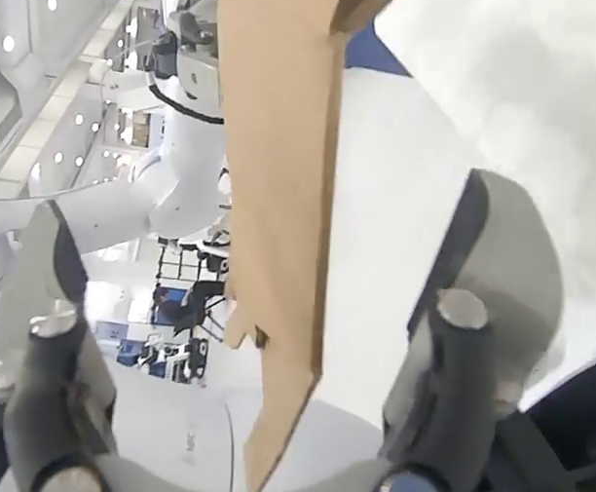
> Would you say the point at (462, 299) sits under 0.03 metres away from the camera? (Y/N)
N.
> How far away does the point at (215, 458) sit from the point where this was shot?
About 0.423 metres from the camera.
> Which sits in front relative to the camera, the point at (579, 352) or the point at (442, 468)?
The point at (442, 468) is closer.
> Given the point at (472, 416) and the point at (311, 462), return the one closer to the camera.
The point at (472, 416).
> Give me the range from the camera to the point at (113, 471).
0.064 metres or so.
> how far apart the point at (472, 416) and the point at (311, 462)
Straight line: 0.421 metres.
